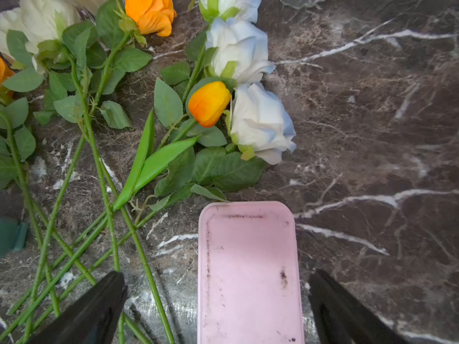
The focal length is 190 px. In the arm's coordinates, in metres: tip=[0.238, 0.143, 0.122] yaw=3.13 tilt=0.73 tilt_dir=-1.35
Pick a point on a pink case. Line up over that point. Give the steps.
Pink case: at (250, 268)
Going straight down, the gripper lands at: (233, 255)
Error right in the picture ≈ 0.015 m
Error up in the picture ≈ -0.010 m
Picture right, in the arm's axes = (cos(yaw), sin(yaw)) = (cos(3.13), sin(3.13)) = (-1.000, 0.012)
Picture up, in the arm's axes = (-sin(yaw), cos(yaw)) = (-0.012, -1.000)
Move = error right × picture right + error up × picture up = 0.015 × (-1.000, 0.012) + (-0.010) × (-0.012, -1.000) = (-0.015, 0.010) m
Target = tip + move = (0.238, 0.143) + (-0.015, 0.010) = (0.223, 0.153) m
Length of the move = √((-0.015)² + 0.010²) = 0.018 m
Lined up before moving (within 0.02 m)? 0.018 < 0.02, so yes
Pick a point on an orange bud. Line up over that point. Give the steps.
Orange bud: at (208, 102)
Going straight down, the gripper lands at: (233, 255)
Error right in the picture ≈ -0.020 m
Error up in the picture ≈ 0.137 m
Picture right, in the arm's axes = (cos(yaw), sin(yaw)) = (cos(3.13), sin(3.13)) = (-1.000, 0.012)
Picture up, in the arm's axes = (-sin(yaw), cos(yaw)) = (-0.012, -1.000)
Move = error right × picture right + error up × picture up = -0.020 × (-1.000, 0.012) + 0.137 × (-0.012, -1.000) = (0.018, -0.137) m
Target = tip + move = (0.238, 0.143) + (0.018, -0.137) = (0.256, 0.006) m
Length of the move = √(0.018² + (-0.137)²) = 0.138 m
Lined up before moving (within 0.02 m)? 0.138 ≥ 0.02, so no
